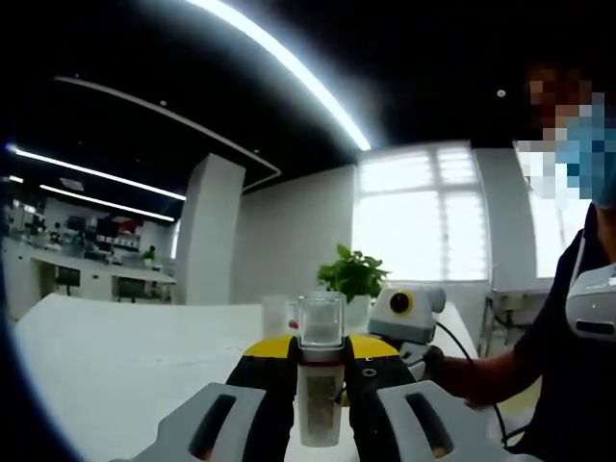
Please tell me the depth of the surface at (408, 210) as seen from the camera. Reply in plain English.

I'd say 2.35 meters.

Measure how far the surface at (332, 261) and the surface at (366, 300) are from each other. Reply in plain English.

About 1.82 meters.

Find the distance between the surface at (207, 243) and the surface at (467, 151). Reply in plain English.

approx 3.73 meters

